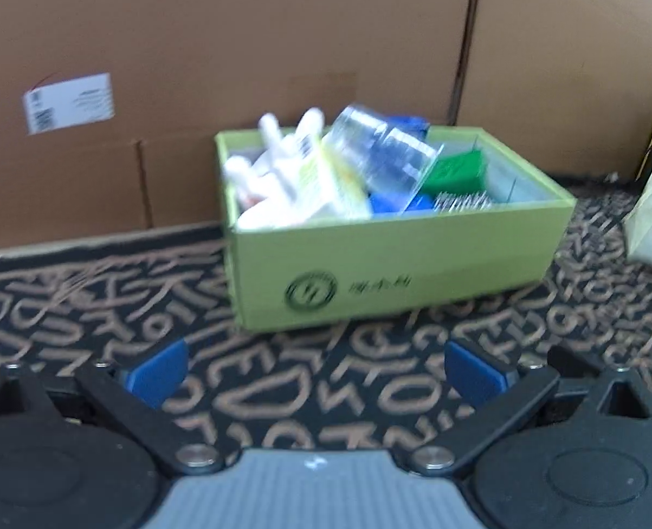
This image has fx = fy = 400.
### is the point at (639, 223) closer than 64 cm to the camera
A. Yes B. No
A

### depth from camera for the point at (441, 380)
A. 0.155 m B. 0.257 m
B

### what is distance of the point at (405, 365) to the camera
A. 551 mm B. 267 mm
B

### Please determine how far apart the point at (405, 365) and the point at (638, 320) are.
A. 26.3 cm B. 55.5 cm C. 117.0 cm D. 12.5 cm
A

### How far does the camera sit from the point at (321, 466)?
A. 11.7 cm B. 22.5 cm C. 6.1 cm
C

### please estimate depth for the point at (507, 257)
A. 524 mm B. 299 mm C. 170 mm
B

